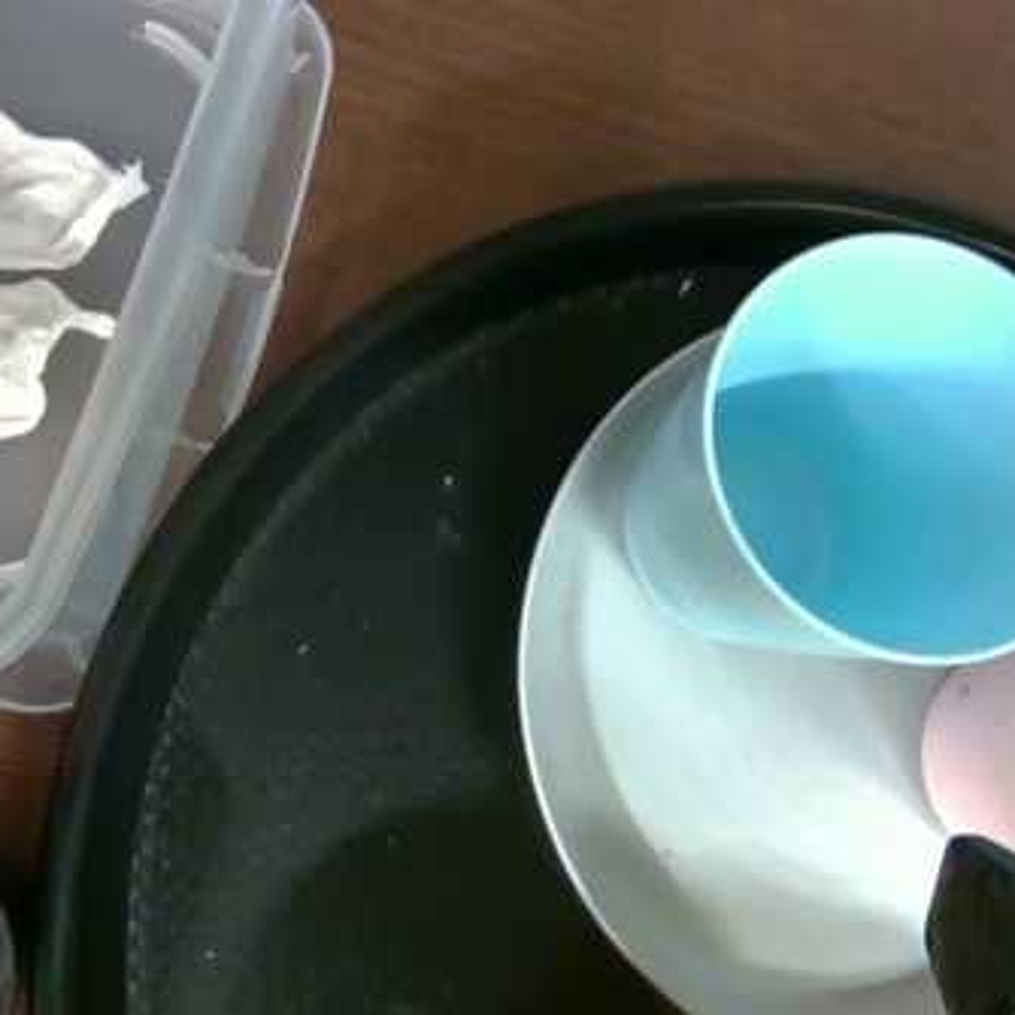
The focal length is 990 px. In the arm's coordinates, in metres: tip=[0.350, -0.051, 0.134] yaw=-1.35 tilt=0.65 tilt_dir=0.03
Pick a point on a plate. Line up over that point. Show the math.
Plate: at (746, 834)
Spot straight below the gripper: (371, 798)
Offset right in the image ≈ 0.093 m
Offset up in the image ≈ -0.009 m
Image right, in the arm's axes = (cos(yaw), sin(yaw)) = (cos(-1.35), sin(-1.35)) = (0.219, -0.976)
Image up, in the arm's axes = (-sin(yaw), cos(yaw)) = (0.976, 0.219)
Move = offset right × image right + offset up × image up = 0.093 × (0.219, -0.976) + (-0.009) × (0.976, 0.219) = (0.012, -0.093) m
New position = tip + move = (0.350, -0.051) + (0.012, -0.093) = (0.362, -0.144) m
Distance to move = √(0.012² + (-0.093)²) = 0.094 m
Already lined up (within 0.02 m)? 0.094 ≥ 0.02, so no
